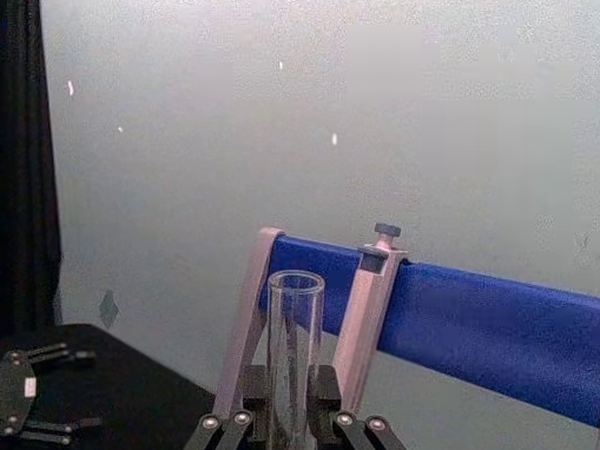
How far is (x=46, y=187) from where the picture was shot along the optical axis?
0.923 m

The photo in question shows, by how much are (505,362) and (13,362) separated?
0.389 m

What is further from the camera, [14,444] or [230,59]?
[230,59]

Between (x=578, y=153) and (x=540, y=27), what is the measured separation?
0.335 ft

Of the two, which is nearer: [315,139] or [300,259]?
[300,259]

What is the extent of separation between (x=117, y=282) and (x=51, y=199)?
27.0 centimetres

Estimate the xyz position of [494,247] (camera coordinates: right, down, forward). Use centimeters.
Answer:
(16.5, 2.0, 40.6)

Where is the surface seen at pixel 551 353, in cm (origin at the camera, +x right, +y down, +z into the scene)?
(14.3, 7.4, 27.3)

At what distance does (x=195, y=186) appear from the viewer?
0.657 m

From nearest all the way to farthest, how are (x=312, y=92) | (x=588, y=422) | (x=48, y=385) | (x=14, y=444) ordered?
(x=588, y=422), (x=14, y=444), (x=312, y=92), (x=48, y=385)

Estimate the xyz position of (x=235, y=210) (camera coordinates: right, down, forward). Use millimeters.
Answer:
(-86, -19, 609)

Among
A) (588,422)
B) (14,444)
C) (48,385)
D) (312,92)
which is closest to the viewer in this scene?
(588,422)

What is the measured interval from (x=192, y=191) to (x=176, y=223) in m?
0.064

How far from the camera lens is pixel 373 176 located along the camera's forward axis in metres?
0.475

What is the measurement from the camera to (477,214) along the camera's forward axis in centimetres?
41.4

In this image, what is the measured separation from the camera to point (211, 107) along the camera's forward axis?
0.621 m

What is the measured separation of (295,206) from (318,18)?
0.206m

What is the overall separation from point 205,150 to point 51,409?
40.1cm

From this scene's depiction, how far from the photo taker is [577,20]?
1.170ft

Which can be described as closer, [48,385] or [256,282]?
[256,282]

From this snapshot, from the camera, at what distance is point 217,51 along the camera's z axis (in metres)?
0.605

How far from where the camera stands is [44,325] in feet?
3.122

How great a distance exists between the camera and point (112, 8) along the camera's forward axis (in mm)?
753
